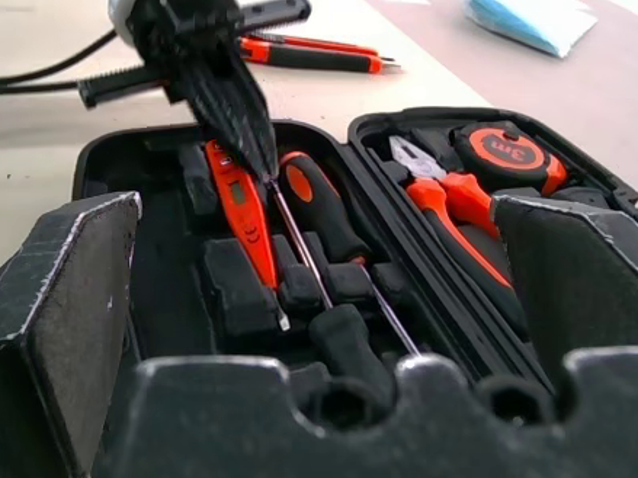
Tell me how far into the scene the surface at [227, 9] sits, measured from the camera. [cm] 24.3
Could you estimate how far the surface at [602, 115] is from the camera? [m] 0.484
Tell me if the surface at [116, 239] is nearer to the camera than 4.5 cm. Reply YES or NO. NO
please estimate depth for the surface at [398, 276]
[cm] 25.5
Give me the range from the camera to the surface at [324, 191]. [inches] 11.4
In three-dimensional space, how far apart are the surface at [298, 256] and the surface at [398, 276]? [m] 0.045
